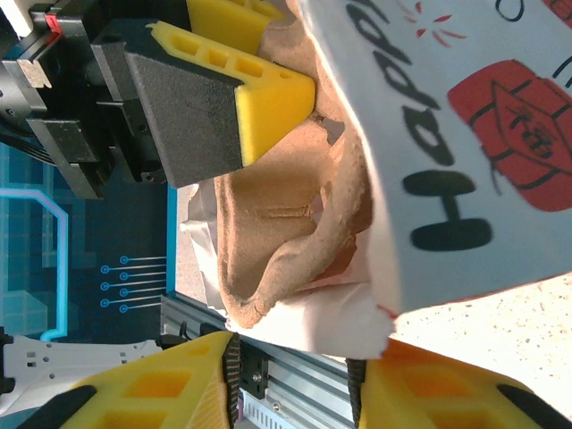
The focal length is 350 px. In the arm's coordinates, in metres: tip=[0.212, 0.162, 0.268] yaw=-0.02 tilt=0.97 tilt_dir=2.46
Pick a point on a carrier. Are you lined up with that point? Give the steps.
Carrier: pixel (286, 224)
Going straight down, the gripper lands at: (550, 276)
Gap right in the picture ≈ -0.042 m
Gap up in the picture ≈ 0.035 m
Picture right, in the arm's axes = (cos(yaw), sin(yaw)) = (cos(-0.02), sin(-0.02)) = (1.000, -0.020)
Picture up, in the arm's axes = (-sin(yaw), cos(yaw)) = (0.020, 1.000)
Move = gap right × picture right + gap up × picture up = -0.042 × (1.000, -0.020) + 0.035 × (0.020, 1.000) = (-0.041, 0.036) m
Goal = tip + move = (0.212, 0.162) + (-0.041, 0.036) = (0.171, 0.198) m
Distance to move = √((-0.041)² + 0.036²) = 0.055 m
Lined up (within 0.02 m)? 0.055 ≥ 0.02, so no
